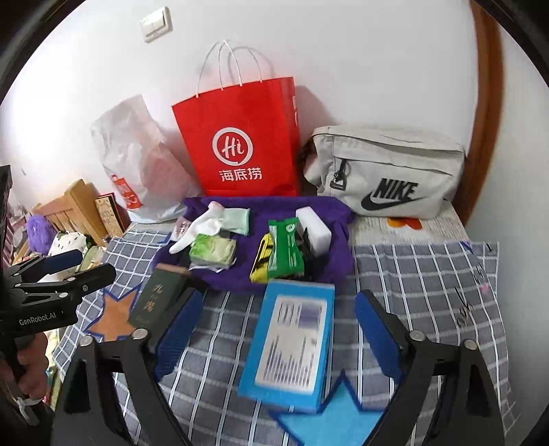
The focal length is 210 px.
Guess how far the spot at pixel column 308, row 373 is from the lens.
Approximately 18.7 centimeters

is the spot at pixel column 394, row 309 further away than 11 centimeters from cam
Yes or no?
Yes

please estimate depth for the spot at pixel column 373, row 400
Approximately 18.1 centimeters

Quick one: depth of the spot at pixel column 280, row 62?
Approximately 34.4 centimeters

distance camera the spot at pixel column 106, row 266
Approximately 13.4 centimeters

The spot at pixel column 140, row 127 to the spot at pixel column 457, row 202, how far?
Approximately 85.0 centimeters

